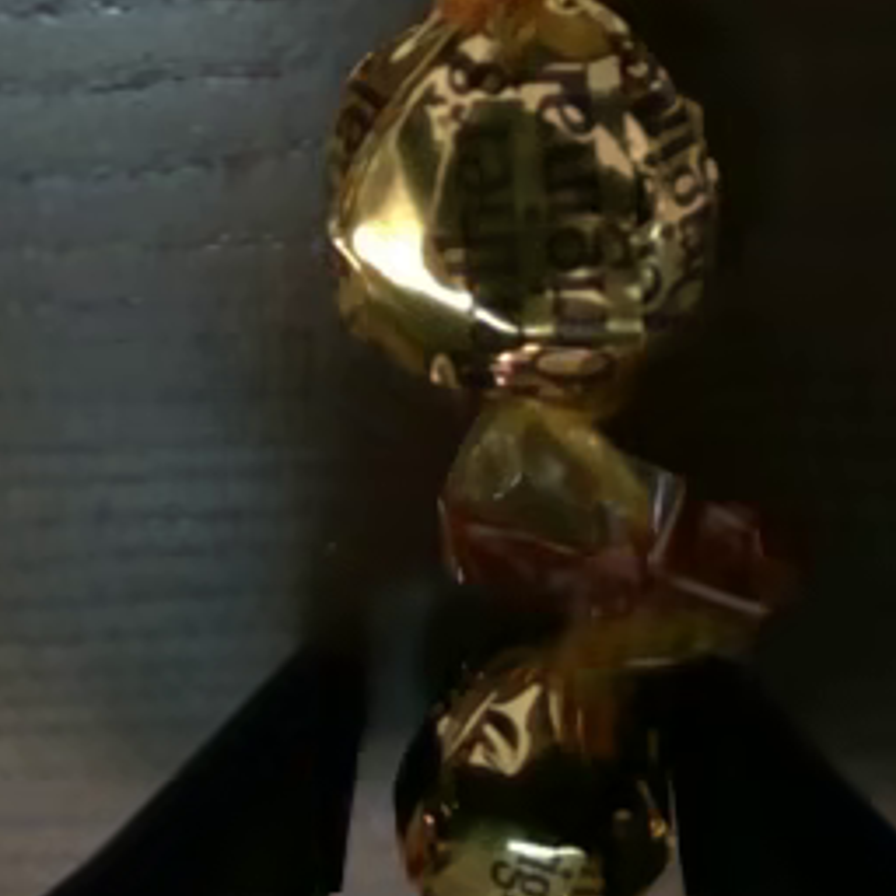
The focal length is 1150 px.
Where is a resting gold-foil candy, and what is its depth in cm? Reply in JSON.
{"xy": [523, 166], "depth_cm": 6.3}
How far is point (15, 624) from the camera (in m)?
0.093
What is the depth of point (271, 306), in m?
0.081
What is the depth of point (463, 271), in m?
0.064
